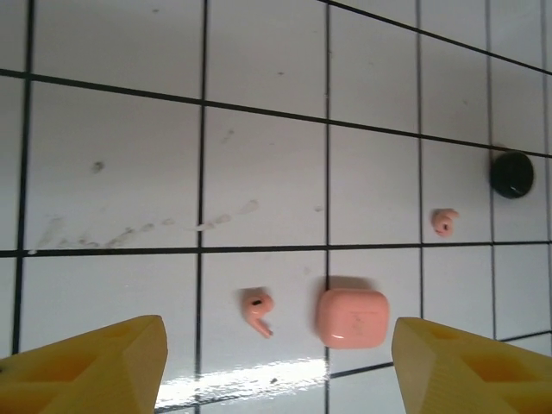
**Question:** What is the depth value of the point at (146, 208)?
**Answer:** 21.5 cm

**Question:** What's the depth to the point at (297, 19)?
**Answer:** 26.5 cm

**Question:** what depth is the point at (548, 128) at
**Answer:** 39.6 cm

